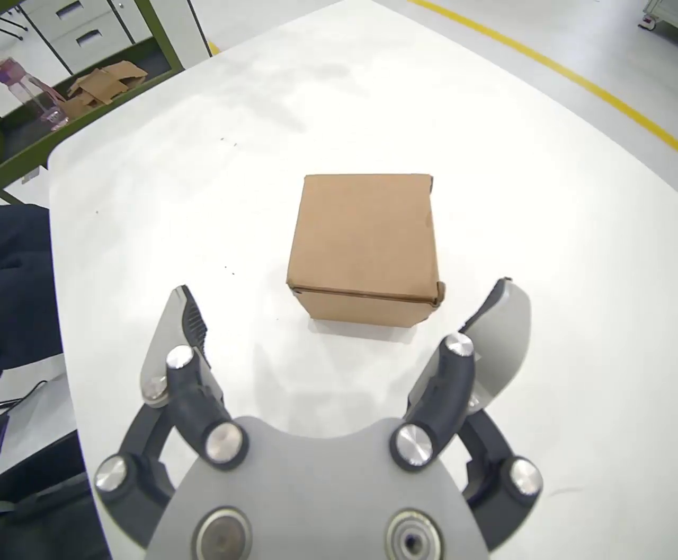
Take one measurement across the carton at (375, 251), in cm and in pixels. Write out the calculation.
Real size ≈ 8.2 cm
Edge pixels: (291, 251), (436, 251)
Apparent size = 436 - 291 = 145 px
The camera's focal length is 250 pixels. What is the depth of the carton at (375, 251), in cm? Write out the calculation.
Distance from the camera = focal length · real size / apparent size = 250 · 8.2 / 145 = 14.1 cm
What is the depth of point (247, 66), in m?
0.370
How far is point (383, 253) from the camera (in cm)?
14.1
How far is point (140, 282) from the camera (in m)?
0.246
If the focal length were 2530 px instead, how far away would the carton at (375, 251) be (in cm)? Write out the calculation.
Distance from the camera = focal length · real size / apparent size = 2530 · 8.2 / 145 = 143.1 cm
